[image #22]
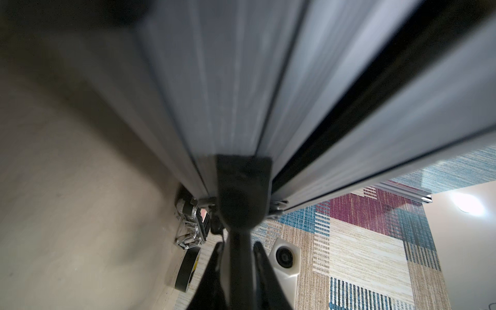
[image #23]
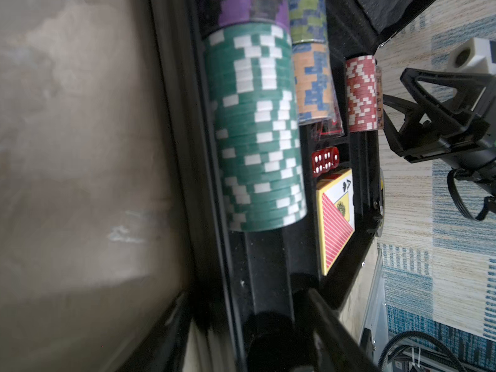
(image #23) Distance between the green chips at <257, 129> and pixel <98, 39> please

~2.3 inches.

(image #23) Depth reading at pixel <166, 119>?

~3.4 inches.

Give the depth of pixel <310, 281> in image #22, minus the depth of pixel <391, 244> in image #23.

3.9 inches.

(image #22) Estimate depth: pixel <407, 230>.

~27.5 inches.

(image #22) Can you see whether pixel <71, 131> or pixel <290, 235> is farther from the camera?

Pixel <290, 235>.

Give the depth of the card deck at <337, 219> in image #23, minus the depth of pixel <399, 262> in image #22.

-18.8 inches.

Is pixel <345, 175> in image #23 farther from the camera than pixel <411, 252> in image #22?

No.

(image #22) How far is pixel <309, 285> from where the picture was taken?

~24.2 inches.

